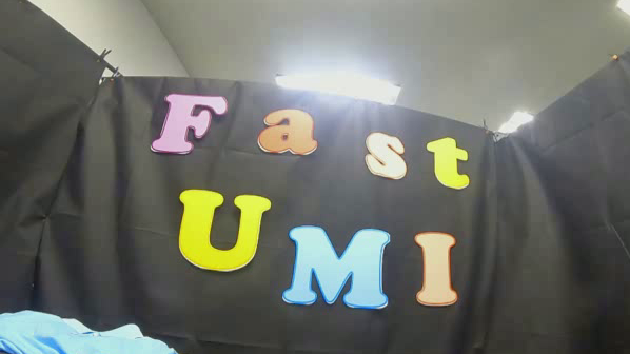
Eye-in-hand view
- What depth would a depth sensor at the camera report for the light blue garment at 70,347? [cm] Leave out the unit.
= 28
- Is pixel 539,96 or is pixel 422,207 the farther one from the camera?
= pixel 539,96
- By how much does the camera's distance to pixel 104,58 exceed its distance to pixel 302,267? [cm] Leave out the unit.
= 21
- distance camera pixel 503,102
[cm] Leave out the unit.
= 223
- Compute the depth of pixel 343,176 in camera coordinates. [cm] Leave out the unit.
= 124
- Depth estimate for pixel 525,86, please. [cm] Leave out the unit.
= 198
